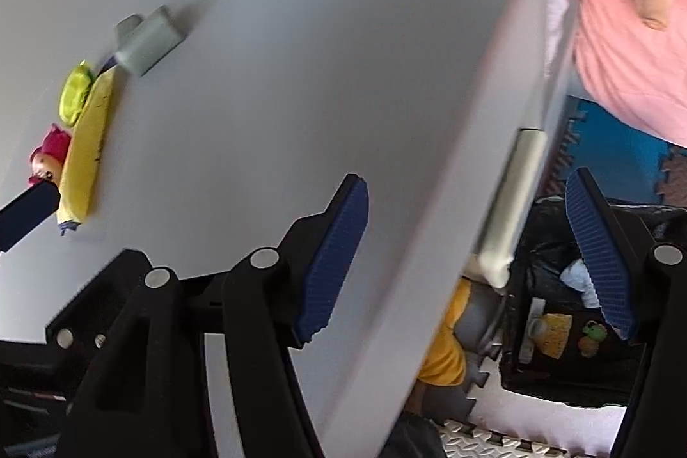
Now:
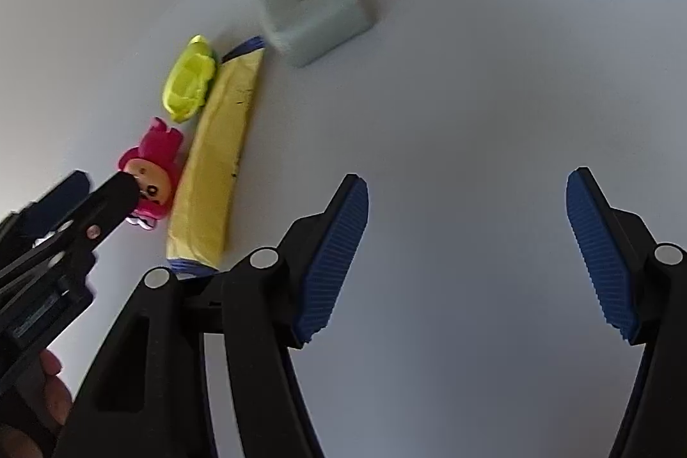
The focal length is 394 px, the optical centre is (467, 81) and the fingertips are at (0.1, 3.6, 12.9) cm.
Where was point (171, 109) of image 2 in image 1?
[64, 118]
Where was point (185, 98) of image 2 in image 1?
[72, 108]
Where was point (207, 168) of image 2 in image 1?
[76, 154]
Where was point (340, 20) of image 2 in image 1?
[156, 38]
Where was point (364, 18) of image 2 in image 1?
[175, 35]
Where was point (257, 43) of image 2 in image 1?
[113, 61]
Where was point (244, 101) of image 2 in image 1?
[102, 105]
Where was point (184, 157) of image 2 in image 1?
[73, 153]
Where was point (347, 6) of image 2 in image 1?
[160, 26]
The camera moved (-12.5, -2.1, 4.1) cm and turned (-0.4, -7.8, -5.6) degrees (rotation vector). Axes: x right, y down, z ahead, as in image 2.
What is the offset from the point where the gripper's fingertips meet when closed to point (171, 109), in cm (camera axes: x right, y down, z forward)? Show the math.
In image 1: (64, 118)
Lens distortion: too large to triangulate
Depth ≈ 20.4 cm
Right of the camera ≈ -19.4 cm
Down from the camera ≈ 1.9 cm
Offset = (right, down, depth) - fingertips = (-19.4, 1.9, 20.4) - (0.1, 3.6, 12.9) = (-19.5, -1.7, 7.5) cm
If I closed now, would that point be between the fingertips? no
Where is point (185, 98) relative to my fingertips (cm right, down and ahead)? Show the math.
In image 1: (72, 108)
Lens distortion: too large to triangulate
Depth ≈ 20.6 cm
Right of the camera ≈ -18.2 cm
Down from the camera ≈ 1.1 cm
Offset = (right, down, depth) - fingertips = (-18.2, 1.1, 20.6) - (0.1, 3.6, 12.9) = (-18.3, -2.5, 7.7) cm
If I closed now, would that point be between the fingertips? no
